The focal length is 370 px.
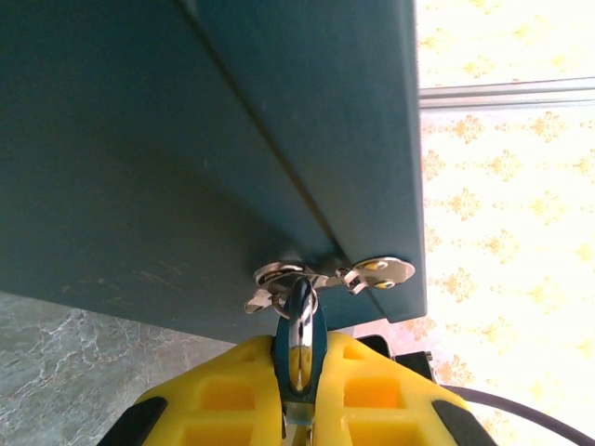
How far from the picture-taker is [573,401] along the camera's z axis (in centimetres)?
52.2

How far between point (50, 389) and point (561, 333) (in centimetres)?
65.3

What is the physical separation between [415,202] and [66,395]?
0.137 metres

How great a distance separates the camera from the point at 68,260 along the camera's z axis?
0.087 m

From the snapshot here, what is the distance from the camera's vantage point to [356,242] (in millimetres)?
75

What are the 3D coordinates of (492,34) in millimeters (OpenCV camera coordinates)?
(294, -279, 533)

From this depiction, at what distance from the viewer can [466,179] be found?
0.645 meters

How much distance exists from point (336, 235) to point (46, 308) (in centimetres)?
10.5

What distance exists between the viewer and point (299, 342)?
0.076 metres

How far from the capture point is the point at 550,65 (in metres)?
0.575

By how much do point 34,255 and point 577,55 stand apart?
72.3 cm

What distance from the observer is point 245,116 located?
0.047m

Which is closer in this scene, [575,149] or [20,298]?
[20,298]

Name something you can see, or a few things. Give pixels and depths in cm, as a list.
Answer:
- small blue padlock [299, 321]: 7.7 cm

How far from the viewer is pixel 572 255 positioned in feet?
1.849

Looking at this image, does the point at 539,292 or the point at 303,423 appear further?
the point at 539,292

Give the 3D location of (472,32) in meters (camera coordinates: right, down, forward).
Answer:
(0.265, -0.283, 0.533)

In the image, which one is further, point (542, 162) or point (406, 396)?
point (542, 162)
